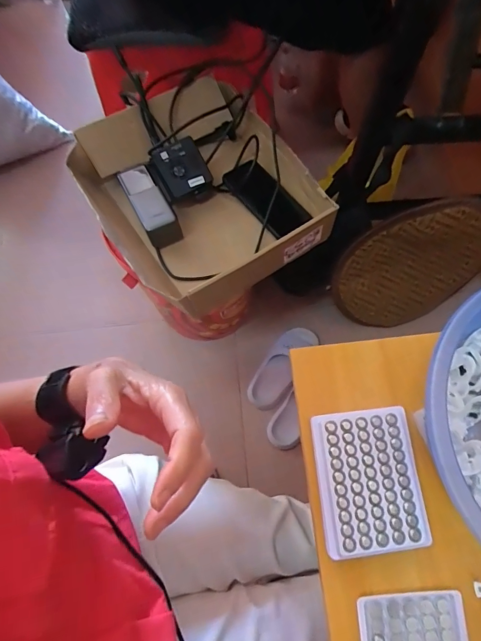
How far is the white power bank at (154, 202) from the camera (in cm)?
59.5
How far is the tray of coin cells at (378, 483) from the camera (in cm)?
36.6
